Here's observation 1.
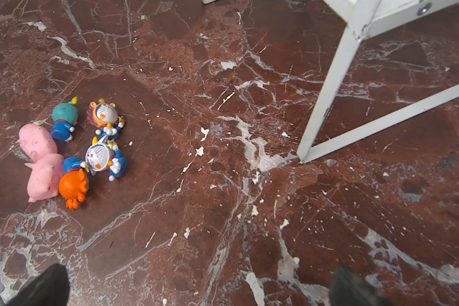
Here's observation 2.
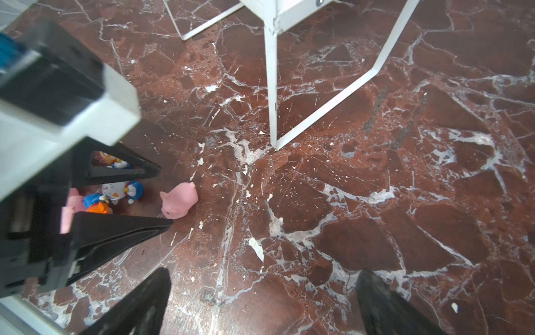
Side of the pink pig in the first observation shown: left.
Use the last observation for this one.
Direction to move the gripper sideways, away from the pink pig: right.
